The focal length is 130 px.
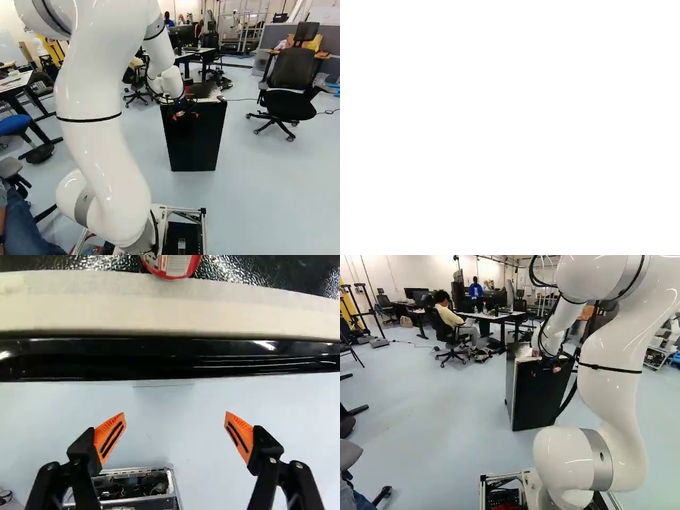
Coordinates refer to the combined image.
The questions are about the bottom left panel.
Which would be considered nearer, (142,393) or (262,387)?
(142,393)

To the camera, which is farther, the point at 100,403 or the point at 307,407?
the point at 307,407

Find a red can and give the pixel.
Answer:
(171, 265)

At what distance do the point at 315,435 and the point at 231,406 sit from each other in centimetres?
92.4

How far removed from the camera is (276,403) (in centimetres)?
107.0

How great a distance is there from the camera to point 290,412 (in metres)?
1.09

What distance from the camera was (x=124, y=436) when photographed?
2.840 ft

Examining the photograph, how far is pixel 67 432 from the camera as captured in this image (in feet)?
2.68

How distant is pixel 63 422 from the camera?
0.81 meters

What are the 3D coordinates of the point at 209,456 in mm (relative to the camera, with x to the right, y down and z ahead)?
(265, 522, 968)

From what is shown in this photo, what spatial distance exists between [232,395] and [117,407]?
0.86 meters

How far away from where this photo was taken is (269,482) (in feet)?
0.29

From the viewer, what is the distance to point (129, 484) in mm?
746

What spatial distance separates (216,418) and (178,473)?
49.3cm

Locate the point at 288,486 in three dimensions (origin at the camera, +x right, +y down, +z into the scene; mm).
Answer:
(94, 83, 102)

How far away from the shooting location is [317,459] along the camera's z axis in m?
1.14

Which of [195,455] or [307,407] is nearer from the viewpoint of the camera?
[195,455]

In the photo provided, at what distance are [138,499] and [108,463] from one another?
1.297 ft
